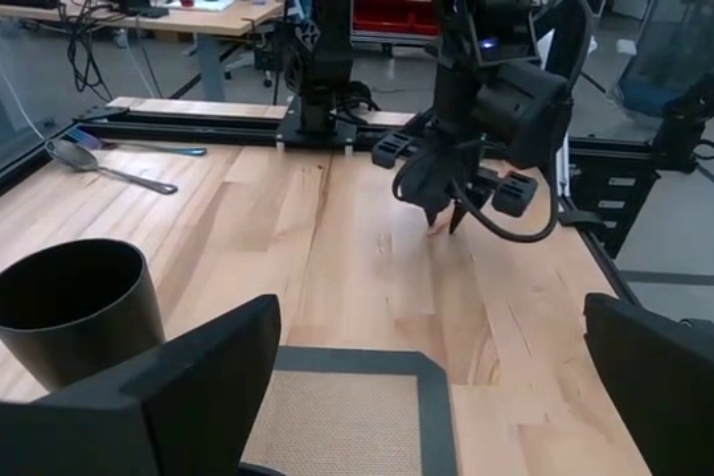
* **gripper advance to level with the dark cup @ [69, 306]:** 0.149 m
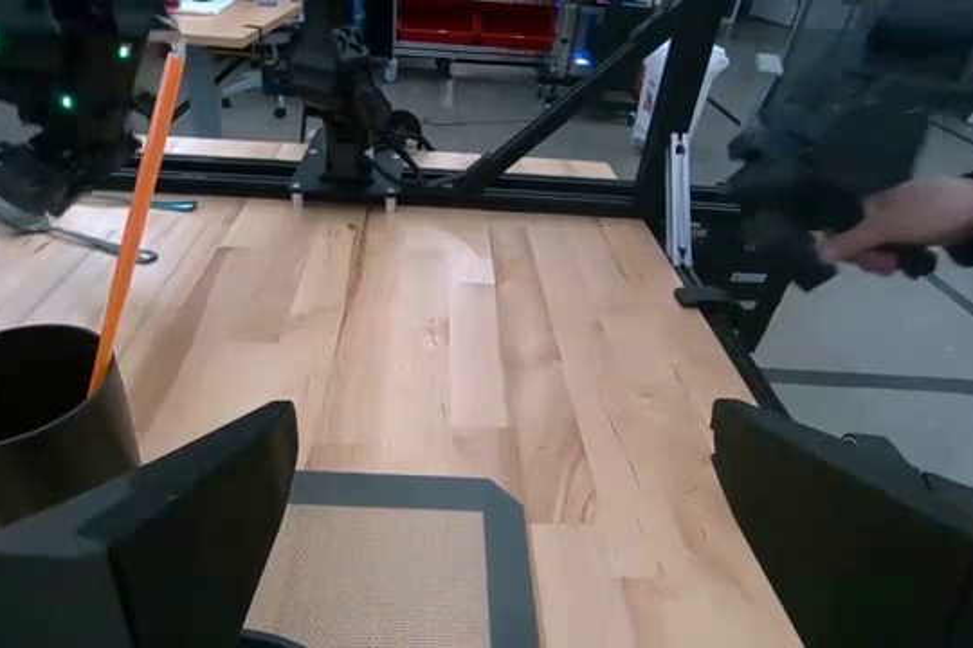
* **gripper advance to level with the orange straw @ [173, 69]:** 0.122 m
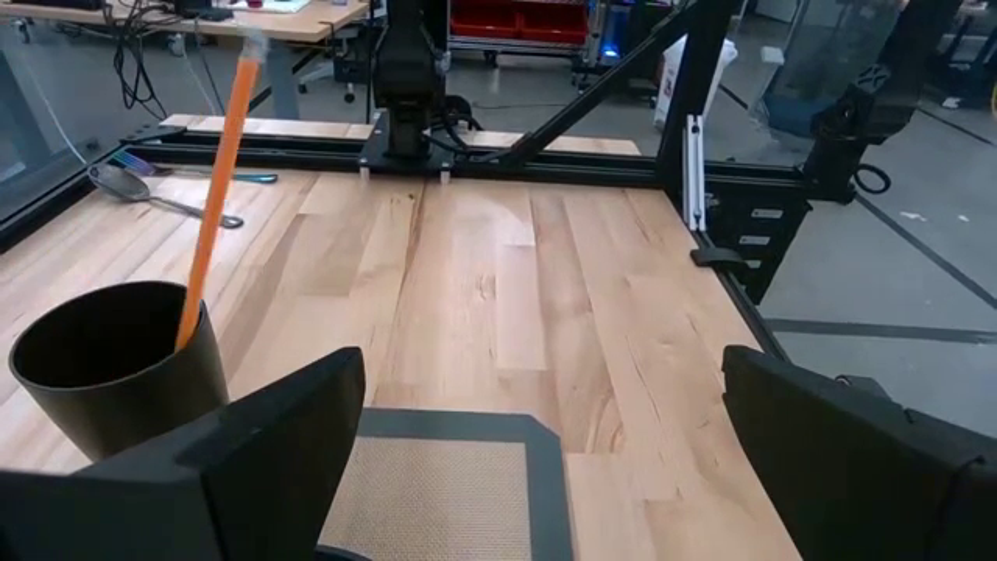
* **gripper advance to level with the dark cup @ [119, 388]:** 0.090 m
